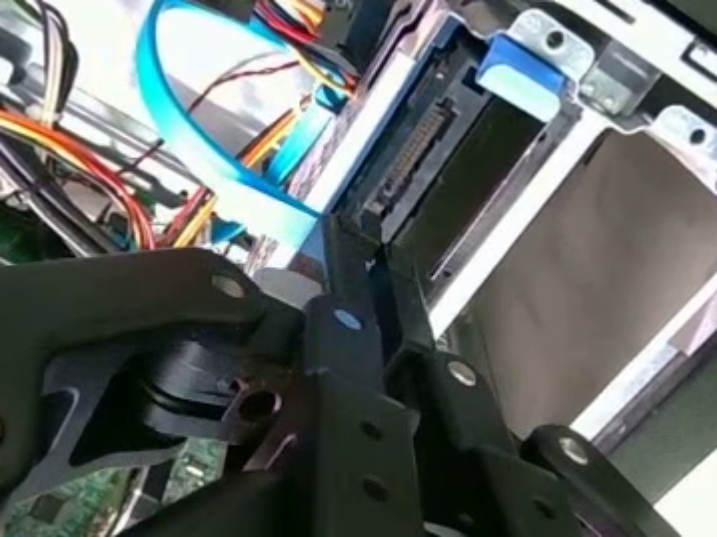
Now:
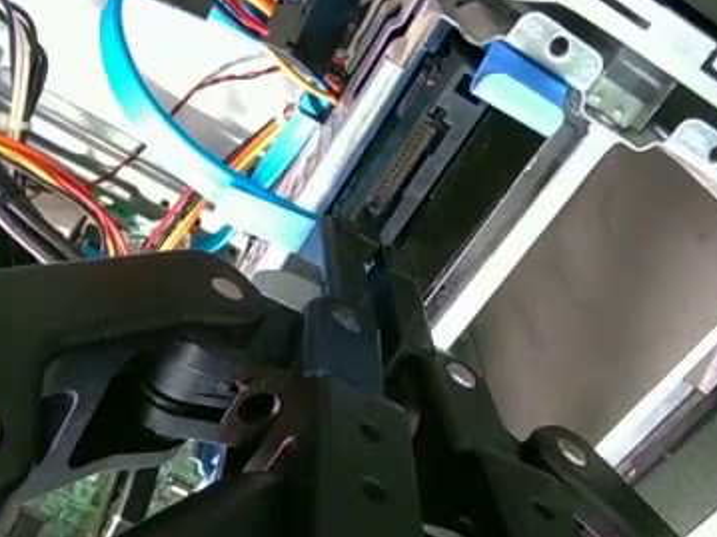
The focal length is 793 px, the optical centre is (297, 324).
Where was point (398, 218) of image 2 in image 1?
[408, 199]
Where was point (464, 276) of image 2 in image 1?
[467, 254]
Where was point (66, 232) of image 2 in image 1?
[94, 218]
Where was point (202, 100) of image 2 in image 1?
[220, 95]
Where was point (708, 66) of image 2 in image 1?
[686, 57]
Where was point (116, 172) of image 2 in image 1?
[138, 164]
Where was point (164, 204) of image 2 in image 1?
[184, 194]
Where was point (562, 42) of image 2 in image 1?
[557, 36]
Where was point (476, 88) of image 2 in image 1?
[481, 79]
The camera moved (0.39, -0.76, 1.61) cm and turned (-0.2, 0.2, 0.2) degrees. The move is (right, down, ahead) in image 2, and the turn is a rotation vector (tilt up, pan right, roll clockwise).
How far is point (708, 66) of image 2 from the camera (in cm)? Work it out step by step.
Same point in image 1: (686, 57)
Lens distortion: small
Corrected for the turn = (686, 57) rotated by (0.2, -0.2, -0.2) degrees = (682, 53)
Disparity in x = 682 - 708 = -26 px
Pixels from centre = 682 - 297 = 385 px
Depth = (focal length × move right - pixels from centre × move ahead) / disparity = (793 × 0.39 - 385 × 1.61) / (-26) = (309.27 - 619.85) / (-26) = -310.58 / (-26) = 11.9 cm
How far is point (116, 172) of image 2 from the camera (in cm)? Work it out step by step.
Same point in image 1: (138, 164)
Lens distortion: small
Corrected for the turn = (138, 164) rotated by (0.2, -0.2, -0.2) degrees = (134, 162)
Disparity in x = 134 - 116 = 18 px
Pixels from centre = 134 - 297 = -163 px
Depth = (focal length × move right - pixels from centre × move ahead) / disparity = (793 × 0.39 - (-163) × 1.61) / 18 = (309.27 - (-262.43)) / 18 = 571.7 / 18 = 31.8 cm
